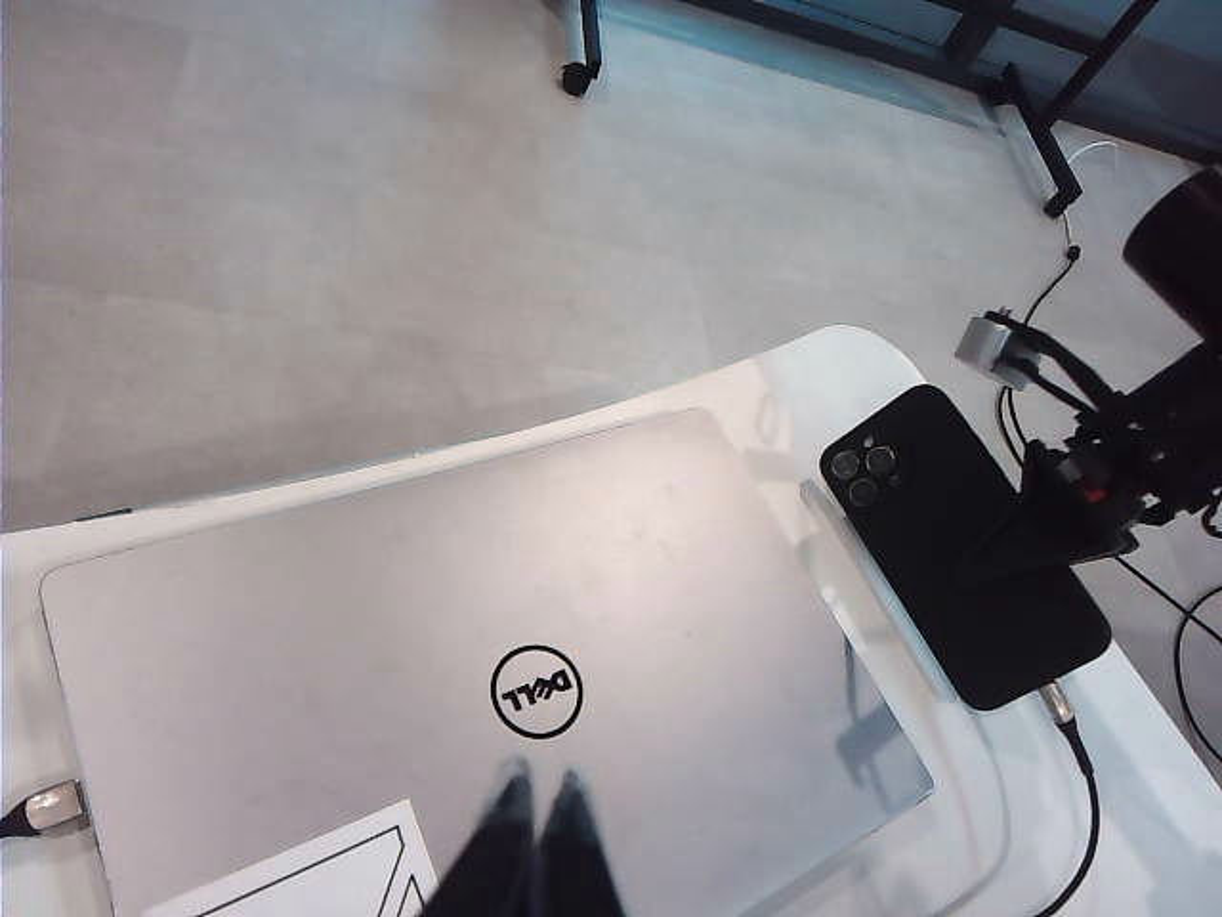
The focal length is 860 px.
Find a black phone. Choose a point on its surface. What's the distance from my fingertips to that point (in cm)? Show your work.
Where the fingertips would meet: pixel (542, 808), depth ~ 9.5 cm
Black phone: pixel (919, 486), depth ~ 47.5 cm
Forward = object depth - fingertip depth = 47.5 - 9.5 = 38.0 cm
Right of the fingertips ~ 16.9 cm
Down from the fingertips ~ -2.4 cm
Distance = sqrt(forward**2 + right**2 + down**2) = sqrt(38.0**2 + 16.9**2 + (-2.4)**2) = 41.7 cm
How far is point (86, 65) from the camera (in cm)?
143.5
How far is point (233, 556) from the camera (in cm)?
35.6
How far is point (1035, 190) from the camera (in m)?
2.303
